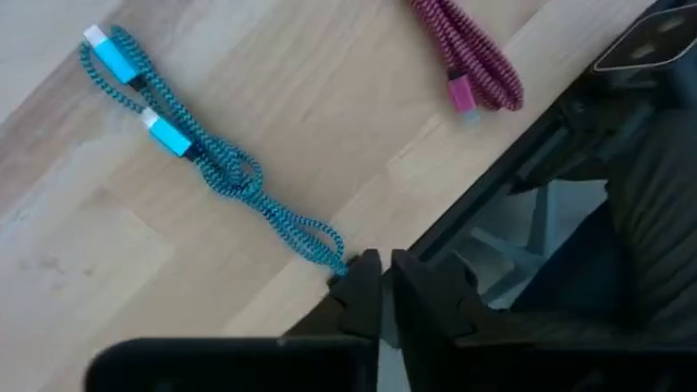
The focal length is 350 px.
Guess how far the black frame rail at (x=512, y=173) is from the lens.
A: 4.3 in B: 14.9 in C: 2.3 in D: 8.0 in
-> D
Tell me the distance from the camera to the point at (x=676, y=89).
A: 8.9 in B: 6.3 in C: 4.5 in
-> B
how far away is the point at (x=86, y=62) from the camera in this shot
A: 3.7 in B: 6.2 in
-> B
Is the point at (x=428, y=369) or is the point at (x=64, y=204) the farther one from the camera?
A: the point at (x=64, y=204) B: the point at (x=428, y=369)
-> A
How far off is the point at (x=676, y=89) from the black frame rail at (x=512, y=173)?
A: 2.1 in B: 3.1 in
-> B
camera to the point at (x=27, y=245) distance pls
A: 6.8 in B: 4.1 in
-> A
